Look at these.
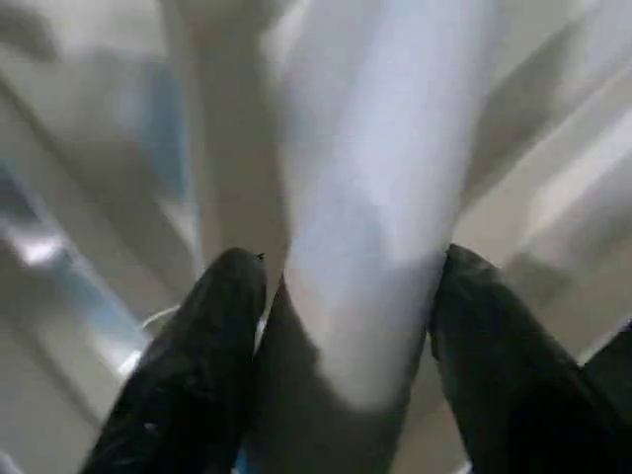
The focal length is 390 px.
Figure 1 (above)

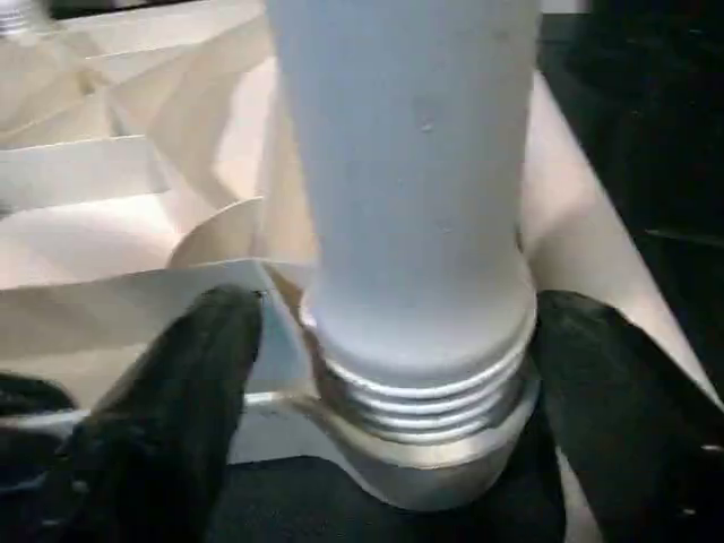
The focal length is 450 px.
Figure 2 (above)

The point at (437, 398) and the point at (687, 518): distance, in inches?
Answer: 1.3 in
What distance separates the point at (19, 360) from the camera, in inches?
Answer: 6.7 in
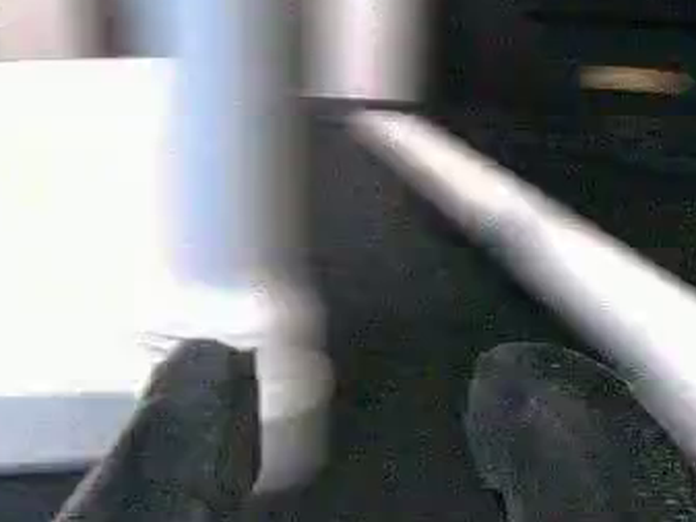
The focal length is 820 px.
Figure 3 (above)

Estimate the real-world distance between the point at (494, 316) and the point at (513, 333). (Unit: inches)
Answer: 0.7 in
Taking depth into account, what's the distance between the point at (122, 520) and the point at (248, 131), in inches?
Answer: 6.7 in
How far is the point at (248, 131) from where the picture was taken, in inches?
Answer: 9.1 in
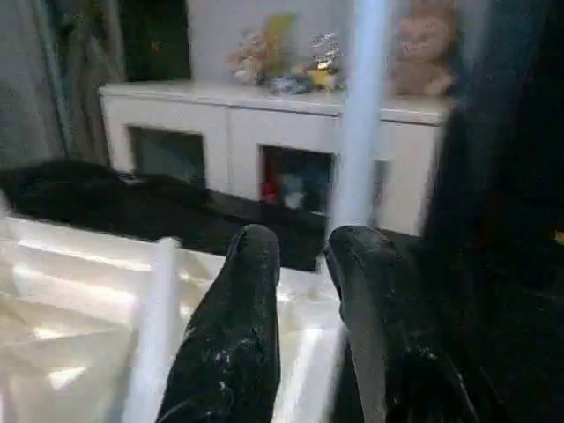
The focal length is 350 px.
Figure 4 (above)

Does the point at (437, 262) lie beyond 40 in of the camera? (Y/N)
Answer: N
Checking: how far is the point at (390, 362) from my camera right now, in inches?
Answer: 2.5 in
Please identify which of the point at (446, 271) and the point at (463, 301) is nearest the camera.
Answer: The point at (463, 301)
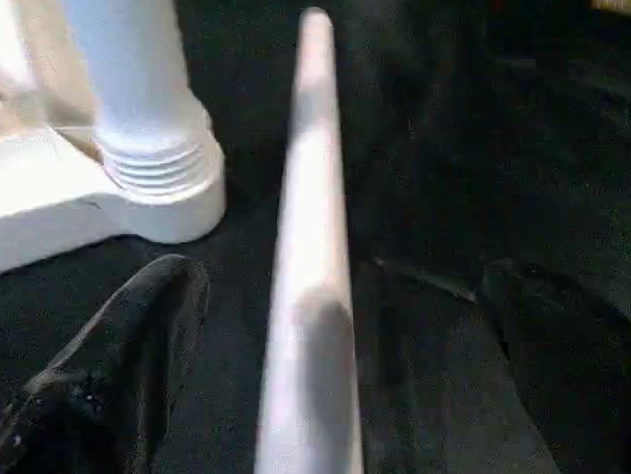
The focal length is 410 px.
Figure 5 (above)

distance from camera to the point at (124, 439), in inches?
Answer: 2.4 in
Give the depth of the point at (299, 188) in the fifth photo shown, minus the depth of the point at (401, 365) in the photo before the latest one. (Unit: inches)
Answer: 4.9 in
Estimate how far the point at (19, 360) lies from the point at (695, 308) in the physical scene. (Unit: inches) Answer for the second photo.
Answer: 9.4 in
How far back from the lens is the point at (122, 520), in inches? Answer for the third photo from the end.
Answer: 2.8 in
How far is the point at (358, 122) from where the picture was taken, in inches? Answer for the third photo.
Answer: 26.0 in
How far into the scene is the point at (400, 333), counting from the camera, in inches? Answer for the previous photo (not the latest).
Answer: 2.6 in
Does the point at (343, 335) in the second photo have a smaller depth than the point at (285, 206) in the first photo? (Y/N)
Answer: Y
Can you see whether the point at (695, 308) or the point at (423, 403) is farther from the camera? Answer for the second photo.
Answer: The point at (695, 308)
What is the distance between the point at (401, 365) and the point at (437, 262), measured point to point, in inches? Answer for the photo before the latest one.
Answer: 15.6 in
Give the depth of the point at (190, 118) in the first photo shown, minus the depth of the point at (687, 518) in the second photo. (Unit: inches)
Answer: 3.3 in
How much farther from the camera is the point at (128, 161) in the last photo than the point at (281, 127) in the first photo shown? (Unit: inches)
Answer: 2.0 in
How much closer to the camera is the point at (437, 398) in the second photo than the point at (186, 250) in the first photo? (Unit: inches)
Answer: 2.5 in
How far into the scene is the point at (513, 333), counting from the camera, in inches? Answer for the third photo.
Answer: 14.0 in
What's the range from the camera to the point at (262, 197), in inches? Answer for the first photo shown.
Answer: 5.3 in
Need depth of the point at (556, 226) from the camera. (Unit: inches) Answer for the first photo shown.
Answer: 5.1 in
